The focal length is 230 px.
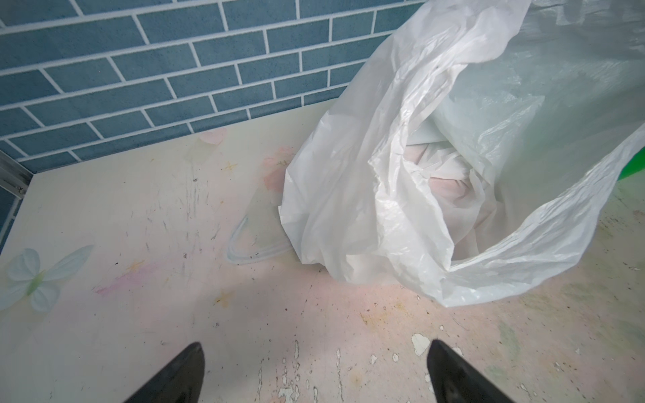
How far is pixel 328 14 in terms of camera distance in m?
0.408

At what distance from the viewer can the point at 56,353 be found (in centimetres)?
24.8

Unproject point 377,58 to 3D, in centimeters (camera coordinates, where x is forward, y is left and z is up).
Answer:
(17.4, -4.8, 11.5)

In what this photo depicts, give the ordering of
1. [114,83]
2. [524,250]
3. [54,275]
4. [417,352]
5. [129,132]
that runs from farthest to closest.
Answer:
[129,132], [114,83], [54,275], [417,352], [524,250]

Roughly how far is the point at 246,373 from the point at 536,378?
0.302m

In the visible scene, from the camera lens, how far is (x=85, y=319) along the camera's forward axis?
10.46 inches

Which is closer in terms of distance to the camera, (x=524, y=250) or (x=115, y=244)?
(x=524, y=250)

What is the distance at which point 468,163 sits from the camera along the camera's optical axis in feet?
1.060

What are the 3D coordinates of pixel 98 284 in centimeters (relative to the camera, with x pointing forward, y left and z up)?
(28.8, 27.6, -7.8)

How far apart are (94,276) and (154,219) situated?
0.312 feet

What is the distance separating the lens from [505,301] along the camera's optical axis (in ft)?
0.891

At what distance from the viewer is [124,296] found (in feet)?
0.917

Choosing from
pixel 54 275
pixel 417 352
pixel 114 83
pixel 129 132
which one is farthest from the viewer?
pixel 129 132

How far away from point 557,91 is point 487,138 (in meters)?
0.068

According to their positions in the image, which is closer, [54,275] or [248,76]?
[54,275]

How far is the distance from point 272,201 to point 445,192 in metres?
0.262

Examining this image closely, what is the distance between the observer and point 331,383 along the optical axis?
0.233 meters

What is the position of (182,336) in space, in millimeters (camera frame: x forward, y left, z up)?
(256, 150, -125)

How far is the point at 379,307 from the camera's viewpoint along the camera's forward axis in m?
0.271

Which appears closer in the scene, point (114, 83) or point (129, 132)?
point (114, 83)

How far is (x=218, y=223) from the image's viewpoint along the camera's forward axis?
1.092 ft

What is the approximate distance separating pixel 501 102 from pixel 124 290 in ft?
1.666

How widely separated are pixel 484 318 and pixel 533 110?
227 millimetres
